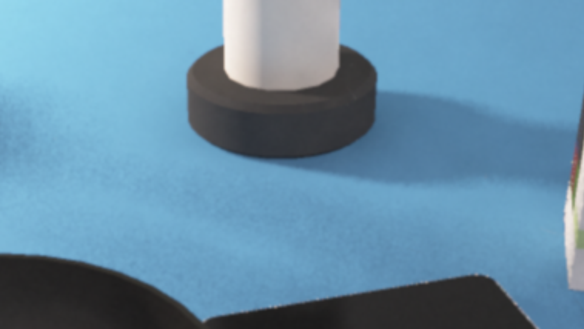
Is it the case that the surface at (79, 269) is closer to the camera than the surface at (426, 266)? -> yes
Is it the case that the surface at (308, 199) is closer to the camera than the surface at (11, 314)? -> no
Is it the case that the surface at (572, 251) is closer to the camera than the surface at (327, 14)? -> yes
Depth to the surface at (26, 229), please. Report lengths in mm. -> roughly 601 mm
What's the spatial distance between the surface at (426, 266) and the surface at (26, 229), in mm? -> roughly 209 mm
